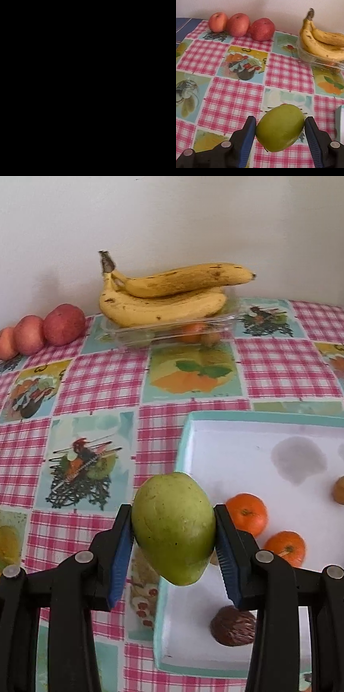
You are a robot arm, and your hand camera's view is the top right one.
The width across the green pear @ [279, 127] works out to 4.9 cm.
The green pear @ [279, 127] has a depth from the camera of 10.6 cm.
